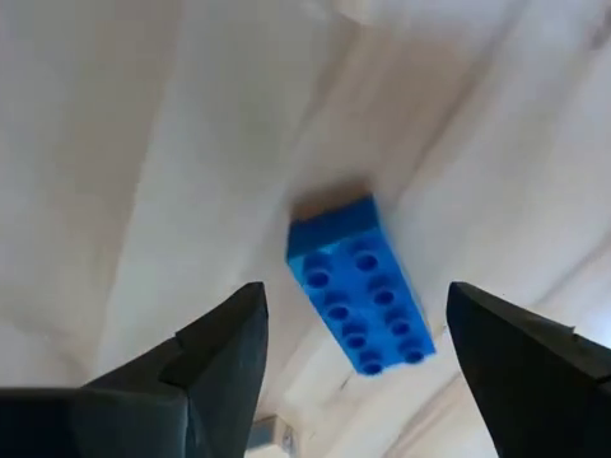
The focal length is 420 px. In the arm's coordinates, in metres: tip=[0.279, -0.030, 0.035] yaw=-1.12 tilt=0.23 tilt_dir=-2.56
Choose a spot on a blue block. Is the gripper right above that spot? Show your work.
Blue block: at (359, 302)
Where the gripper would land: (357, 252)
Gap right in the picture ~ 0.001 m
Gap up in the picture ~ -0.021 m
Picture right, in the arm's axes = (cos(yaw), sin(yaw)) = (cos(-1.12), sin(-1.12)) = (0.436, -0.900)
Picture up, in the arm's axes = (-sin(yaw), cos(yaw)) = (0.900, 0.436)
Move = gap right * picture right + gap up * picture up = 0.001 * (0.436, -0.900) + (-0.021) * (0.900, 0.436) = (-0.018, -0.010) m
New position = tip + move = (0.279, -0.030) + (-0.018, -0.010) = (0.261, -0.040) m
Length of the move = sqrt((-0.018)**2 + (-0.010)**2) = 0.021 m
Lined up (within 0.02 m)? 0.021 >= 0.02, so no
